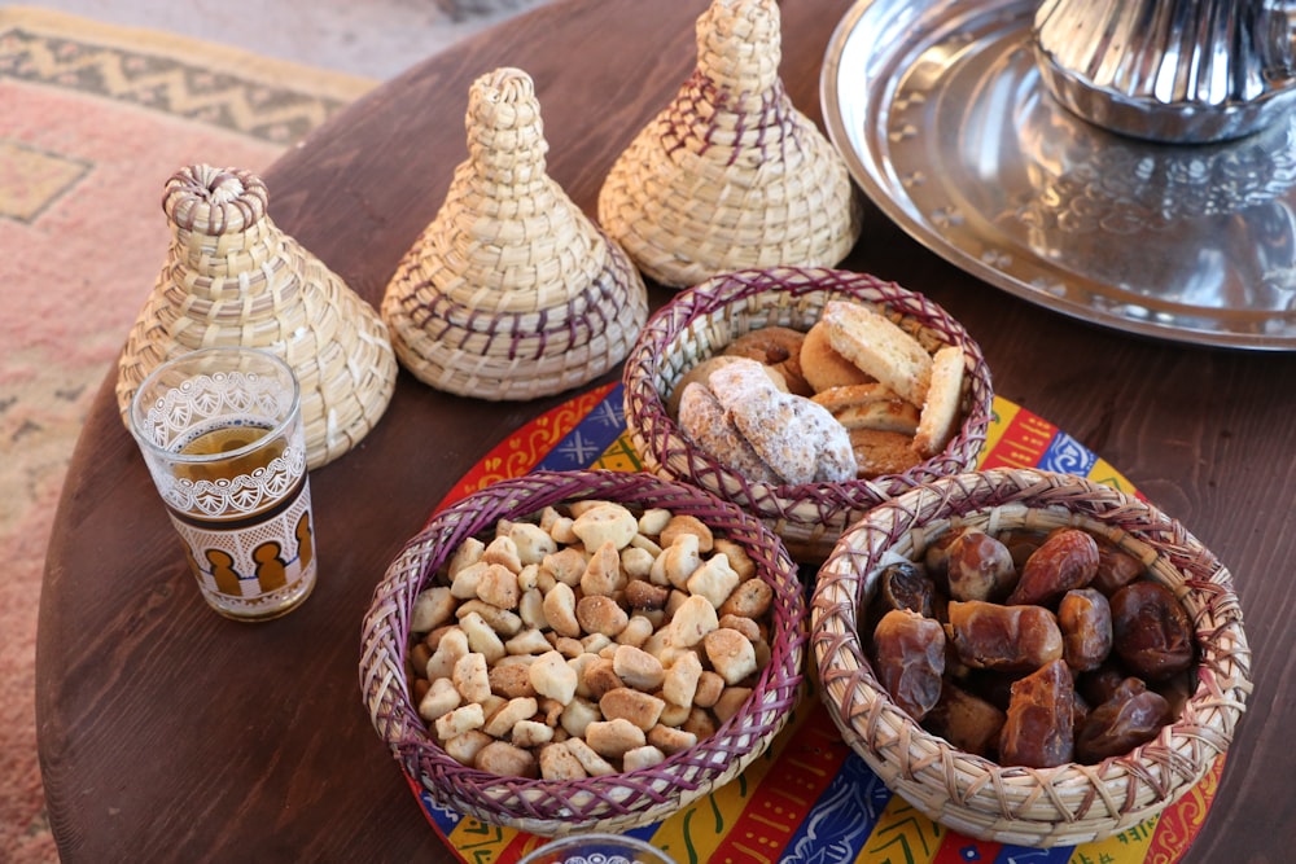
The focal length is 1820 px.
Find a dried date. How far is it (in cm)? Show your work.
Position in the image: (910, 659)
Opposite edges: (901, 609), (920, 719)
Apparent span = √((920 − 901)² + (719 − 609)²) = 112 px
Actual span ≈ 4.0 cm
Distance from the camera = focal length × actual span ÷ apparent span = 1820 × 4.0 ÷ 112 = 65.0 cm
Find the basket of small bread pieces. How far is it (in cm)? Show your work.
Position in the image: (582, 649)
Opposite edges: (360, 684), (804, 614)
Apparent span = √((804 − 360)² + (684 − 614)²) = 449 px
Actual span ≈ 16.7 cm
Distance from the camera = focal length × actual span ÷ apparent span = 1820 × 16.7 ÷ 449 = 67.7 cm
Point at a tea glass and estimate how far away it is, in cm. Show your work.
Position in the image: (233, 474)
Opposite edges: (200, 350), (270, 617)
Apparent span = √((270 − 200)² + (617 − 350)²) = 276 px
Actual span ≈ 11.1 cm
Distance from the camera = focal length × actual span ÷ apparent span = 1820 × 11.1 ÷ 276 = 73.2 cm
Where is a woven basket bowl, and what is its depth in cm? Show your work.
Position in the image: (586, 793)
Opposite edges: (360, 680), (804, 649)
Apparent span = √((804 − 360)² + (680 − 649)²) = 445 px
Actual span ≈ 15.9 cm
Distance from the camera = focal length × actual span ÷ apparent span = 1820 × 15.9 ÷ 445 = 65.0 cm
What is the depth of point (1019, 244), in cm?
88.9
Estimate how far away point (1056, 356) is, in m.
0.86
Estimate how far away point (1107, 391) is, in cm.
84.7
